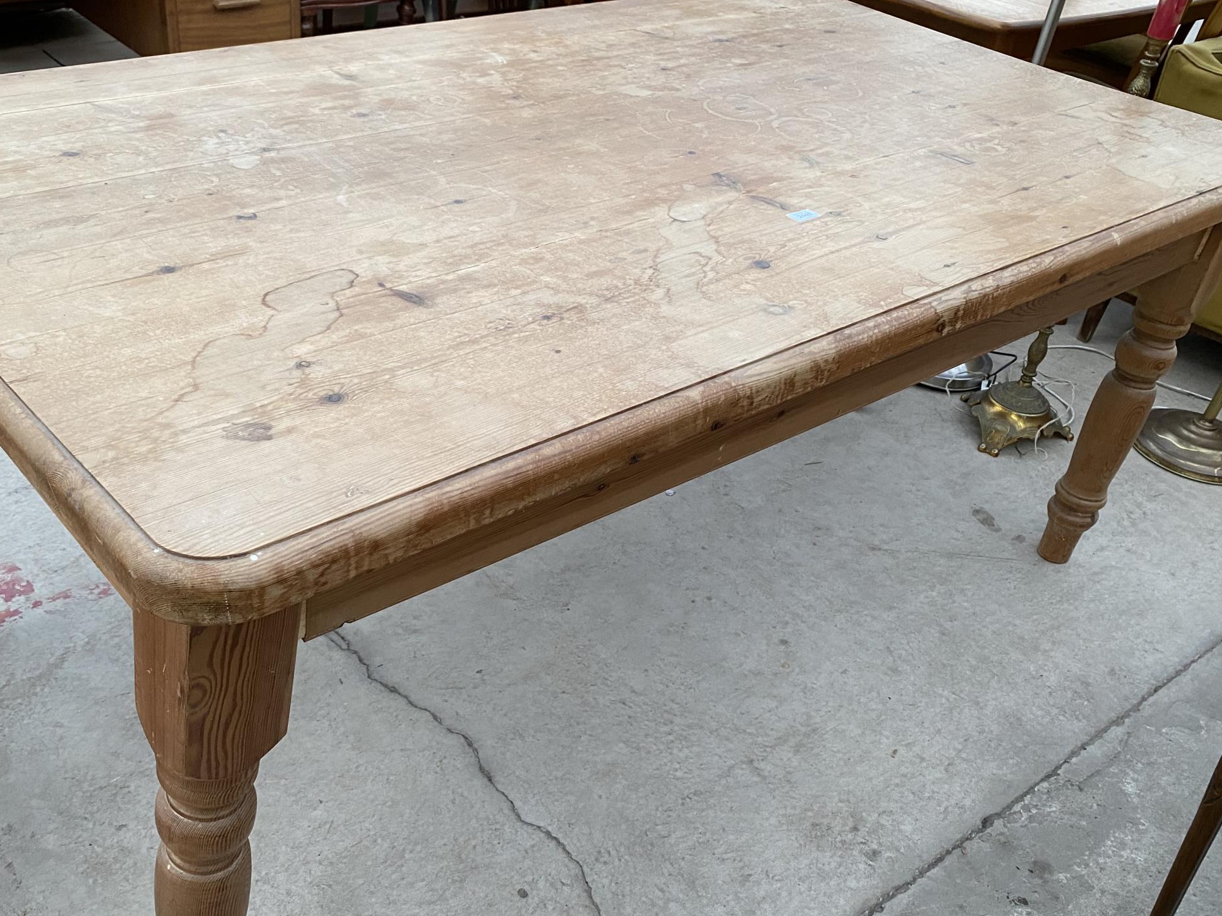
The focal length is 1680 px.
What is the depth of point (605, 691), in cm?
301.1
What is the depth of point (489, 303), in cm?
224.8
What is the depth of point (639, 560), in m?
3.315
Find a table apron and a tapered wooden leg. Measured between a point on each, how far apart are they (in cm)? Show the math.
Table apron: pixel (723, 447), depth ≈ 234.6 cm
Tapered wooden leg: pixel (206, 806), depth ≈ 213.0 cm
Difference in the image plane ≈ 82.5 cm
Depth difference = 234.6 - 213.0 = 21.6 cm
Distance = √(difference in the image plane² + depth difference²) = √(82.5² + 21.6²) = 85.3 cm
